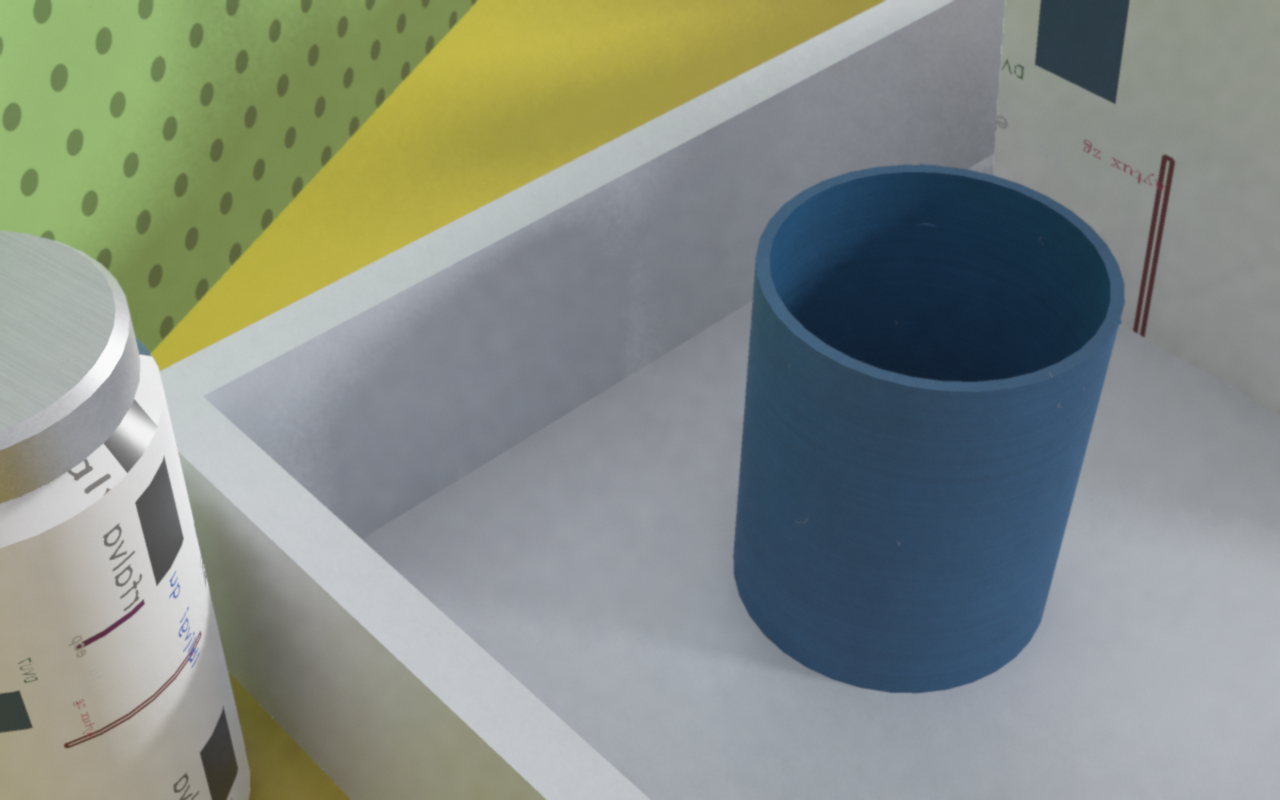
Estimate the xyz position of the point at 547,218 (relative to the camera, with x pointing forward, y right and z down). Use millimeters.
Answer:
(439, -23, -46)

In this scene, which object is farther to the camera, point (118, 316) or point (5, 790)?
point (5, 790)

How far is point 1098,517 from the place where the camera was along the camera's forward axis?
46.3 centimetres

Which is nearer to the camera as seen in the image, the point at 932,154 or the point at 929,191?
the point at 929,191

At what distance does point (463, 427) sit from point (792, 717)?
0.117m

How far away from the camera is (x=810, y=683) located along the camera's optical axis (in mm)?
420

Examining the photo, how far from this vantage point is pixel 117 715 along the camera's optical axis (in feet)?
1.070

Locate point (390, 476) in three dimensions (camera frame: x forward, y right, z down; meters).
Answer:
(0.448, -0.064, 0.020)

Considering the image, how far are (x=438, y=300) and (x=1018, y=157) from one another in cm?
19.0

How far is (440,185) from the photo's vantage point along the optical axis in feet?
1.888

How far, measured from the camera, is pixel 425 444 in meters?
0.451

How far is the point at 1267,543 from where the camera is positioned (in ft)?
1.498

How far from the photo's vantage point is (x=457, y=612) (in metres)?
0.435

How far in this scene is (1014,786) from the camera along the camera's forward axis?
399mm

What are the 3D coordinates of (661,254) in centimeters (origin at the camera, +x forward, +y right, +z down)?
(48.2, 0.6, -4.0)

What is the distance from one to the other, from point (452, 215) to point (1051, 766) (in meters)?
0.267

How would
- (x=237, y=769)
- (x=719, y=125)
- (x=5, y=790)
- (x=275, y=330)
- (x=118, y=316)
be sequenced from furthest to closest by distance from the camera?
(x=719, y=125) → (x=275, y=330) → (x=237, y=769) → (x=5, y=790) → (x=118, y=316)

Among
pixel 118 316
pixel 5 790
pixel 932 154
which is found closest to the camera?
pixel 118 316

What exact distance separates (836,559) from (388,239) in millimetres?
220

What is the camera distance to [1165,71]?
0.451 metres

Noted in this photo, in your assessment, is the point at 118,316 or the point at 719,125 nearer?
the point at 118,316

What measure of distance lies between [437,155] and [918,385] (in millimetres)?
278

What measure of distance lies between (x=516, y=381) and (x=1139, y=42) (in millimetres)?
186
